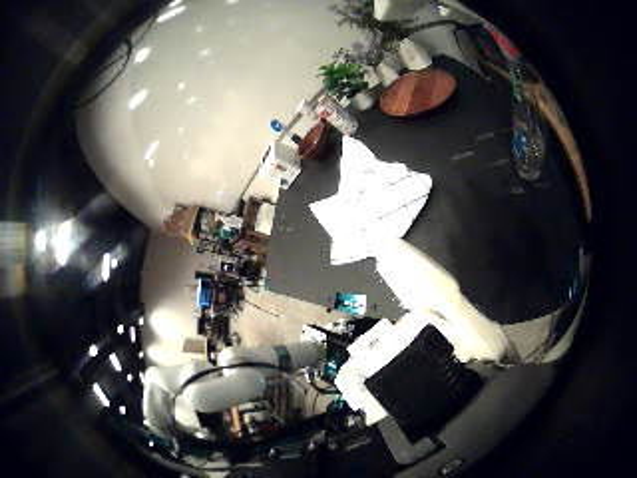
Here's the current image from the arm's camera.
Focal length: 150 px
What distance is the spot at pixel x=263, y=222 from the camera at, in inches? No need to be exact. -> 52 inches
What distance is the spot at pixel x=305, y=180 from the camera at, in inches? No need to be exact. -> 28 inches
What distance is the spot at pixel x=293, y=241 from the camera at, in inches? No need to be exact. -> 25 inches
